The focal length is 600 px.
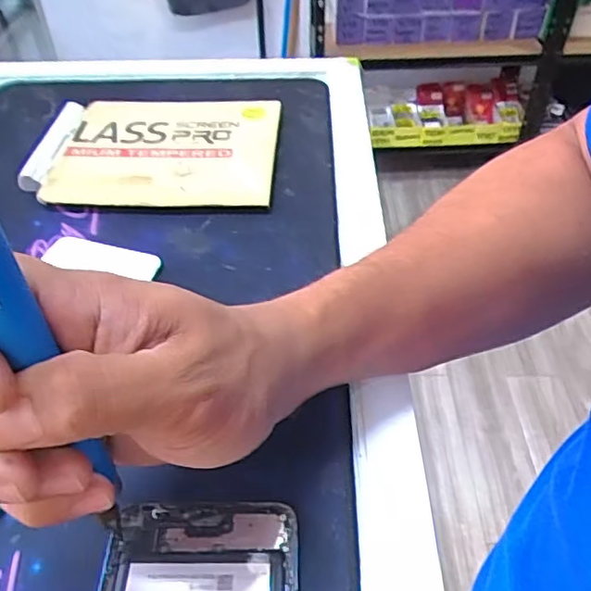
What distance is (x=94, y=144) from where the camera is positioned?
436 mm

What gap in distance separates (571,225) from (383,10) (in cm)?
170.7

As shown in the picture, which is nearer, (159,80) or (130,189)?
(130,189)

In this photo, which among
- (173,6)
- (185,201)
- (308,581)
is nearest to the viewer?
(308,581)

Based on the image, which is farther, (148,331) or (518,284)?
(518,284)

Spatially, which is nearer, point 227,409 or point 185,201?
point 227,409

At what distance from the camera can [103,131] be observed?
0.449 meters

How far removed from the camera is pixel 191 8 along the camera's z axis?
1.806m

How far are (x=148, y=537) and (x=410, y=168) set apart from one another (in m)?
2.041

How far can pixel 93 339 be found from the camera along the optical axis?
18.1cm

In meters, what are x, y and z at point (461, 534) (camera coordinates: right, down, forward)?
(0.363, 0.522, 1.311)

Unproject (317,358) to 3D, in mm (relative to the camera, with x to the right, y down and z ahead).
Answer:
(9, 26, 243)

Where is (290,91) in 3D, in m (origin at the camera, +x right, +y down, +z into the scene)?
(-0.004, -0.173, 0.510)

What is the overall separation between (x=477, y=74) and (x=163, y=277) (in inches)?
75.77

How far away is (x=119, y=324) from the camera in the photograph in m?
0.182

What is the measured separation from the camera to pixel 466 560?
1275 mm

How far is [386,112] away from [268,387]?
203.5 centimetres

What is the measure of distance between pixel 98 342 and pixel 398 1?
6.138ft

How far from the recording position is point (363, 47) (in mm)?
1841

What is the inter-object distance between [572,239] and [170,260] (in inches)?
8.76

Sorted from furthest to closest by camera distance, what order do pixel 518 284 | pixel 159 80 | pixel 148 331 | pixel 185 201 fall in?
pixel 159 80 → pixel 185 201 → pixel 518 284 → pixel 148 331

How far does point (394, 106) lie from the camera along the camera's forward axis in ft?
6.818

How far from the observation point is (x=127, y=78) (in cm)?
52.9
